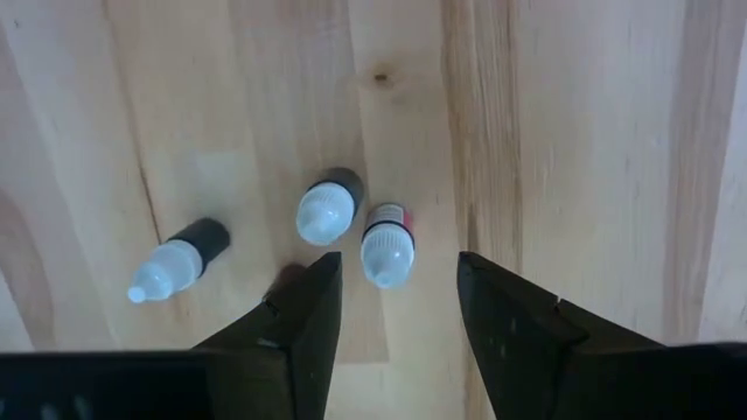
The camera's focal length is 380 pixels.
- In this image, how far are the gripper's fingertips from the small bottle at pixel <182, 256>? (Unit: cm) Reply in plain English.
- Right now, the small bottle at pixel <182, 256> is 8.0 cm from the gripper tips.
